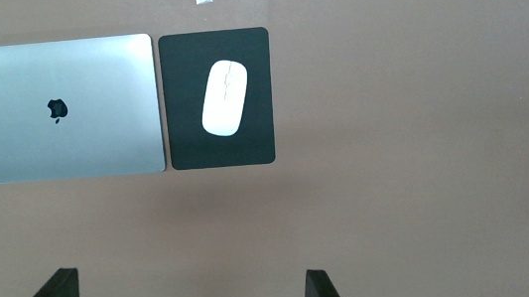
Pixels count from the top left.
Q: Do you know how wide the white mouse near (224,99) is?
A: 60mm.
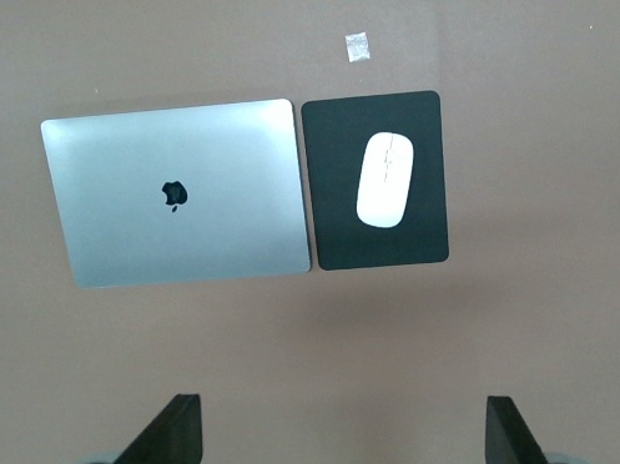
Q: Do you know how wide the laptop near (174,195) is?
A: 211mm.
